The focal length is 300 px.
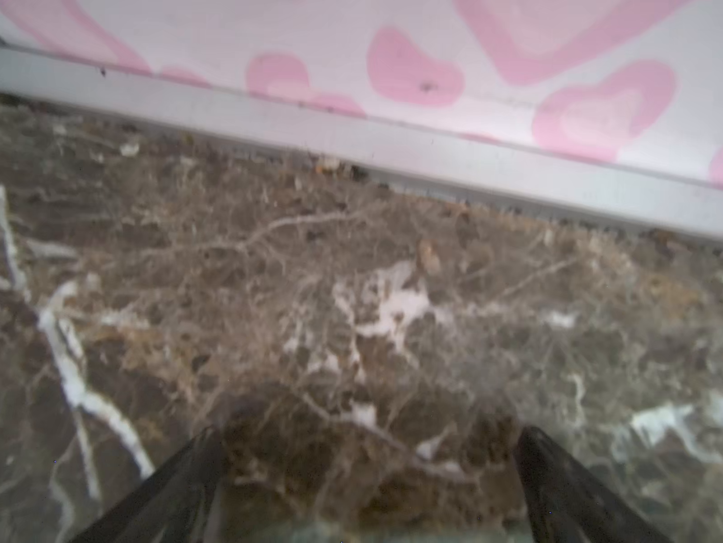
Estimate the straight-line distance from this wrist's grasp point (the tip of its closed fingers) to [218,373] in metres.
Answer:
0.05

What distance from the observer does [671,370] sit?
0.302 feet

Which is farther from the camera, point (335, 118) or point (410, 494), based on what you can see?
point (335, 118)

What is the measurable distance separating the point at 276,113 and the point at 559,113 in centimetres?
10.9

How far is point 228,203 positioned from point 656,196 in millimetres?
151

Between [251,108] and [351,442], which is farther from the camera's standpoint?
[251,108]

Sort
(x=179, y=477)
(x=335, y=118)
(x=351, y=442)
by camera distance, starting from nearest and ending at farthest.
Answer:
(x=179, y=477)
(x=351, y=442)
(x=335, y=118)

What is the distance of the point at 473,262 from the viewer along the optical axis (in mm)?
101

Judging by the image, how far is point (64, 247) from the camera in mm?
109

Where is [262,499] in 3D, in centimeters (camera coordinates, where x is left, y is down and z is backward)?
(2.9, 6.3, -9.1)

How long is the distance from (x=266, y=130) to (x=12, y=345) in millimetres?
109

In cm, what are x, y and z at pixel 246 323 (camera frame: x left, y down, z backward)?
(3.8, 1.6, -10.1)

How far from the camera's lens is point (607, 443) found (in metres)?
0.09

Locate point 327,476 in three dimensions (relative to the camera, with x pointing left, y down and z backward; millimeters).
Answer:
(10, 57, -91)

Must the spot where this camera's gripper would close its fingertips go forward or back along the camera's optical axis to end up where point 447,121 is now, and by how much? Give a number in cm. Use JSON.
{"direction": "forward", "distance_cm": 2.0}

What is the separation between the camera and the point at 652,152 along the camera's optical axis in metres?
0.11

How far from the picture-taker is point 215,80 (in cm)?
12.3

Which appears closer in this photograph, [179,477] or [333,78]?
[179,477]

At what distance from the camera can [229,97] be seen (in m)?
0.12

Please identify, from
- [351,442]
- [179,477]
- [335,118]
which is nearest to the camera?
[179,477]

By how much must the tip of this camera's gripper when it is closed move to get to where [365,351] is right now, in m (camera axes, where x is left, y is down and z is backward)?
(0.001, -0.026, -0.002)

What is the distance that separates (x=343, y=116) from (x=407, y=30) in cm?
3.5

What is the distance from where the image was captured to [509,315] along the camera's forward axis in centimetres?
9.7

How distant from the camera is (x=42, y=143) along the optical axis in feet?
0.38

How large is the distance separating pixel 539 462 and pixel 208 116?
0.15 meters

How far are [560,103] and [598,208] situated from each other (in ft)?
0.13

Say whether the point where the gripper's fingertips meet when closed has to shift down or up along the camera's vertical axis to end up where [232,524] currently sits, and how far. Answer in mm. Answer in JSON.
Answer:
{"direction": "down", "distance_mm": 19}
